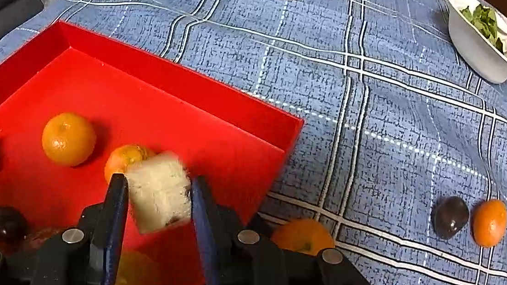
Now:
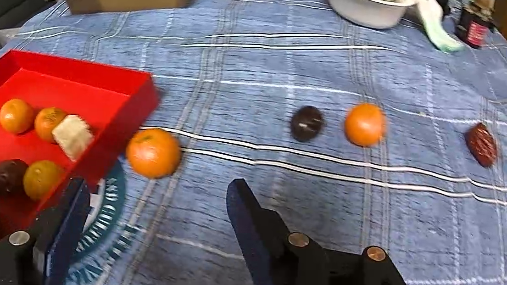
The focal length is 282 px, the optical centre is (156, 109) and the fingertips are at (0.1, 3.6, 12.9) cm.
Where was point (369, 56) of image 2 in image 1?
[495, 127]
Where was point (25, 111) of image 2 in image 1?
[83, 134]
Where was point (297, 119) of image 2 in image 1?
[446, 212]
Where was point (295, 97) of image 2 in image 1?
[437, 172]
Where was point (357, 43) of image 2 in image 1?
[486, 107]
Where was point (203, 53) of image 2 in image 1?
[345, 84]
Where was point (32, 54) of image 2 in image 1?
[90, 34]
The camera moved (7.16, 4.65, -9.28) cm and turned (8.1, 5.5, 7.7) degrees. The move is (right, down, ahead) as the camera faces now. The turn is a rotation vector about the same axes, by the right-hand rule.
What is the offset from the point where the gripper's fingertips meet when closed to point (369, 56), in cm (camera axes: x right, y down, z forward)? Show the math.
Same point in image 1: (495, 127)
Lens distortion: too large to triangulate
Depth: about 22.0 cm
Right of the camera: about 21.3 cm
Down from the camera: about -5.3 cm
Offset = (right, down, depth) - fingertips = (21.3, -5.3, 22.0) - (0.1, 3.6, 12.9) = (21.2, -8.9, 9.1) cm
Between the fingers? no
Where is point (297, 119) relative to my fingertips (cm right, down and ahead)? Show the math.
Same point in image 1: (446, 212)
Lens distortion: too large to triangulate
Depth: about 18.9 cm
Right of the camera: about 10.3 cm
Down from the camera: about 0.7 cm
Offset = (right, down, depth) - fingertips = (10.3, 0.7, 18.9) - (0.1, 3.6, 12.9) = (10.2, -2.9, 6.0) cm
Between the fingers? no
